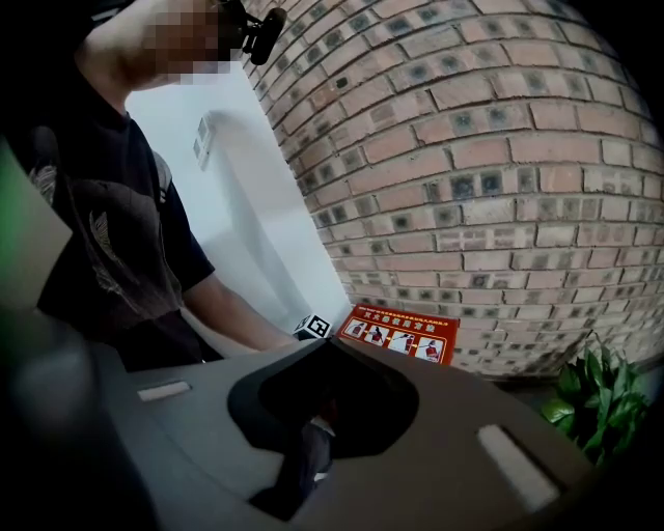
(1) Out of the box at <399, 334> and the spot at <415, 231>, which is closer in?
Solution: That would be the spot at <415, 231>.
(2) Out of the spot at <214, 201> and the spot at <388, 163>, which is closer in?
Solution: That would be the spot at <388, 163>.
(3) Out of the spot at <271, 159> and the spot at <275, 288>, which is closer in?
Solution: That would be the spot at <271, 159>.
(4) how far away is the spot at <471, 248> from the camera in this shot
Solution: That's 0.295 meters.
